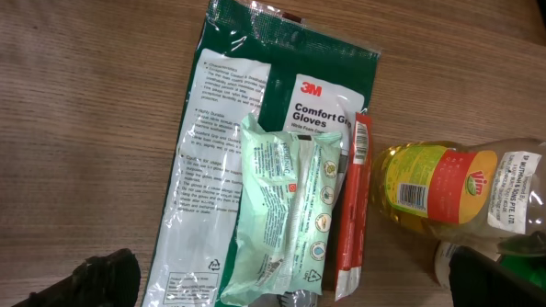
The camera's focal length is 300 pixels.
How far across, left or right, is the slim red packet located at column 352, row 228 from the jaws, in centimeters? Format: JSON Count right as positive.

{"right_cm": 4.5}

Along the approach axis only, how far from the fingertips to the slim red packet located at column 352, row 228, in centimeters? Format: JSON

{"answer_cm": 11.4}

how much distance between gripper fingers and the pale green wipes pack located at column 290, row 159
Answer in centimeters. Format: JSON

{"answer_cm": 10.5}

